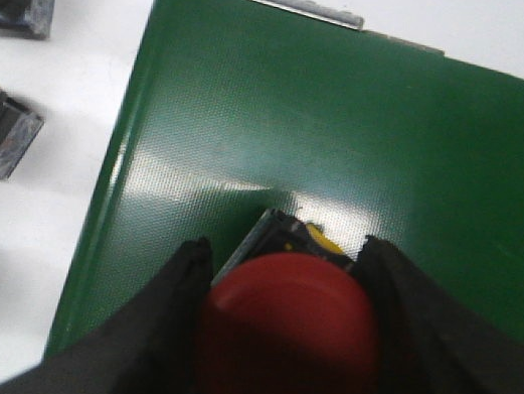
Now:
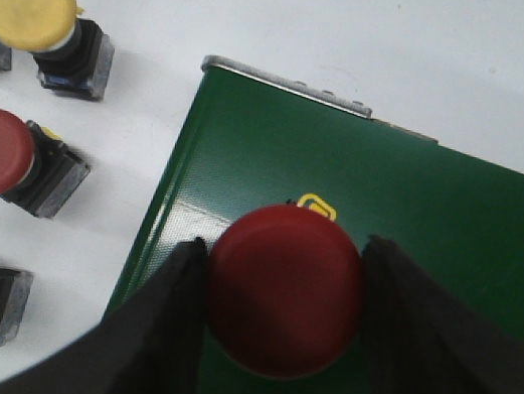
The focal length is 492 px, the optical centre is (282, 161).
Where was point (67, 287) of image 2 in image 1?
[33, 255]
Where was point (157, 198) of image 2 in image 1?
[112, 149]
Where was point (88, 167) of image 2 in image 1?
[40, 119]
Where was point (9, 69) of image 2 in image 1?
out of view
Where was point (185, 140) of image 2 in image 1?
[140, 75]
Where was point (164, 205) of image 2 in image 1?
[121, 156]
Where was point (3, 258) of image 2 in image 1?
out of view
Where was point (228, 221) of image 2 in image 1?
[200, 169]
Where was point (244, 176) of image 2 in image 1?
[215, 114]
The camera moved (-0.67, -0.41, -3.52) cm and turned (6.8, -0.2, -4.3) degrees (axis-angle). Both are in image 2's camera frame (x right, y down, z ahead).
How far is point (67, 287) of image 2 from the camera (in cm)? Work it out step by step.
Same point in image 1: (33, 255)
Lens distortion: small
With the camera's turn undone = (33, 255) rotated by (-6.8, 0.2, 4.3) degrees = (19, 297)
Shift in x = 19 − 67 = -48 px
Pixels from centre = 19 − 282 = -263 px
Depth = (focal length × move right − pixels from centre × move ahead) / shift = (492 × (-0.67) − (-263) × (-3.52)) / (-48) = (-329.64 − 925.76) / (-48) = -1255.4 / (-48) = 26.2 cm
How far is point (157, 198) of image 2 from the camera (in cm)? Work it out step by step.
Same point in image 1: (112, 149)
Lens distortion: small
With the camera's turn undone = (112, 149) rotated by (-6.8, 0.2, 4.3) degrees = (113, 195)
Shift in x = 113 − 157 = -44 px
Pixels from centre = 113 − 282 = -169 px
Depth = (focal length × move right − pixels from centre × move ahead) / shift = (492 × (-0.67) − (-169) × (-3.52)) / (-44) = (-329.64 − 594.88) / (-44) = -924.52 / (-44) = 21.0 cm
